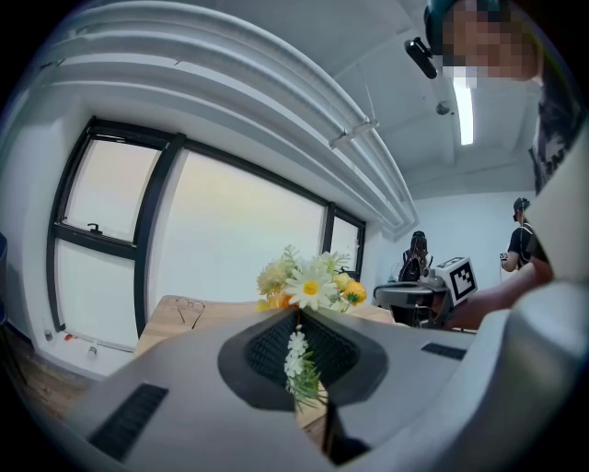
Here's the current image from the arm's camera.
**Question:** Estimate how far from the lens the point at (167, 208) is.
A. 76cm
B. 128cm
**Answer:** A

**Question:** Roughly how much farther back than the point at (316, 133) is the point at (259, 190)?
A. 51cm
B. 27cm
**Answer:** B

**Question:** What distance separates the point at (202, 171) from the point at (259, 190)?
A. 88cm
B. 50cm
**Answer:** B

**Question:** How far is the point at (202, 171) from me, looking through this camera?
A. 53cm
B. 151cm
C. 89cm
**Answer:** C

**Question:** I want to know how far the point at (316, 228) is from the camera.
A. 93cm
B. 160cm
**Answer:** B

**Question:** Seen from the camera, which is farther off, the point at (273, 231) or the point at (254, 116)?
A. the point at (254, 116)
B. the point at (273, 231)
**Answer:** B

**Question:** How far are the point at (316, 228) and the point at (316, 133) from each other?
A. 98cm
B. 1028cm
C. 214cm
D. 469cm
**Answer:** A

